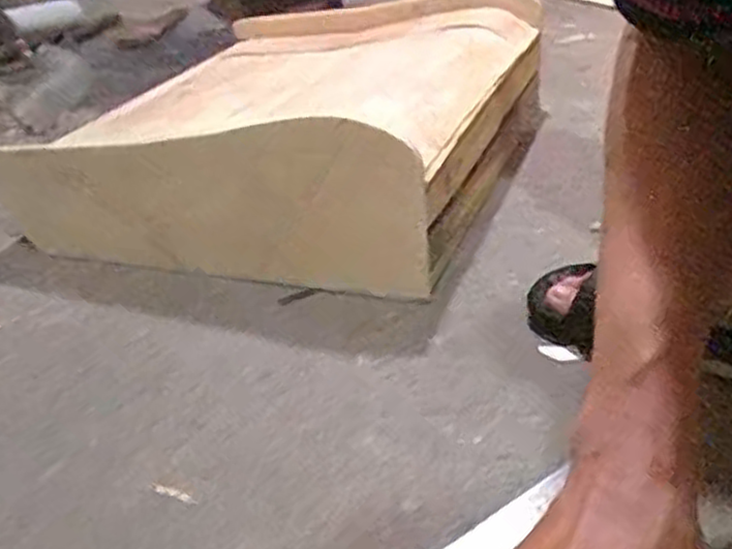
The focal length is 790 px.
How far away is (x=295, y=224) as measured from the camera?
0.697 metres

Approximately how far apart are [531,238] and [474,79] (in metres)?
0.179

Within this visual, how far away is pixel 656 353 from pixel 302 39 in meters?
0.904

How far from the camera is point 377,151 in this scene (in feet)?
2.131

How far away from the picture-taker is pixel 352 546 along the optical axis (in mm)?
471

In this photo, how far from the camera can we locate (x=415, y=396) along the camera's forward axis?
0.579 metres

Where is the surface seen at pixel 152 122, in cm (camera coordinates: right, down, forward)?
(-22.9, -16.4, 88.7)

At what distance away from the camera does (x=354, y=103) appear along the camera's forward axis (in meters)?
0.796

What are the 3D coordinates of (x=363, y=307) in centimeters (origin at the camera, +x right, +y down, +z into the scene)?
(-0.1, 2.9, 69.7)

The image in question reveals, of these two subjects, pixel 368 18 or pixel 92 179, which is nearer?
pixel 92 179

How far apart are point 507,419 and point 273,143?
0.298 metres

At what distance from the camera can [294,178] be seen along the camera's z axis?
679 mm

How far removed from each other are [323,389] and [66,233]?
0.316m

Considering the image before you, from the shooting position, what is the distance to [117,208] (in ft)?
2.427

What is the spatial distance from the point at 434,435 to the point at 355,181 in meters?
0.232

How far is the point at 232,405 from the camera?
59.7 cm

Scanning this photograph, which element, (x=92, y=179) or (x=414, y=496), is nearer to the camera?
(x=414, y=496)

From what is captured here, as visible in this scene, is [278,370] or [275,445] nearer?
[275,445]

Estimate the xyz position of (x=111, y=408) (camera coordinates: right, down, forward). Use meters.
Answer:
(-0.188, 0.100, 0.607)

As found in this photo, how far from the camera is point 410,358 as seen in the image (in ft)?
2.039

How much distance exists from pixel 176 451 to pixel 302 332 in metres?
0.162

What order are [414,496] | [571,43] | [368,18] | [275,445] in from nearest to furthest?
[414,496], [275,445], [368,18], [571,43]

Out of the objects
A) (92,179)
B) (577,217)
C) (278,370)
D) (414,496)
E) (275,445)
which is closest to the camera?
(414,496)
